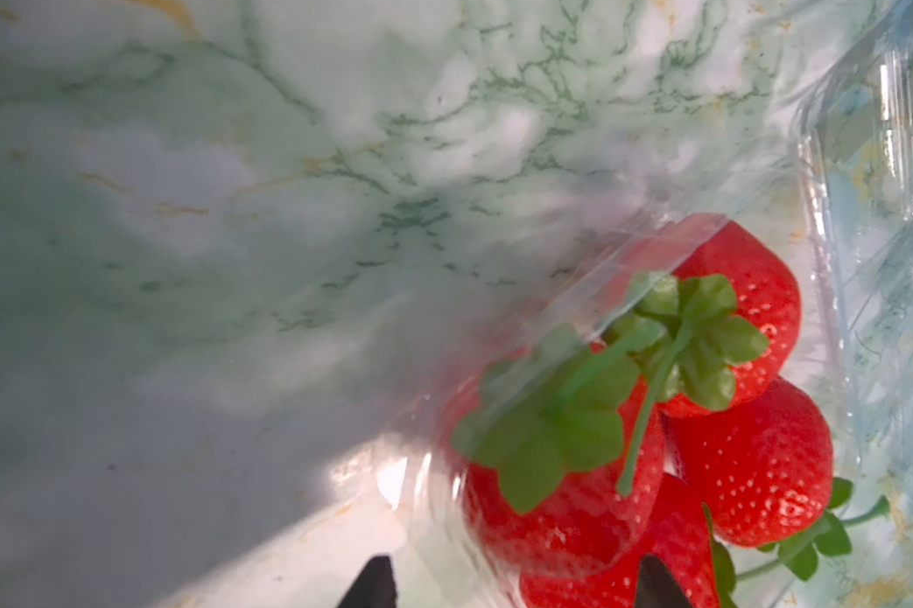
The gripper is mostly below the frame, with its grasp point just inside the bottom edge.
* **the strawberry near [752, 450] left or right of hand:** Right
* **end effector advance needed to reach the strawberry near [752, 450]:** 1.5 inches
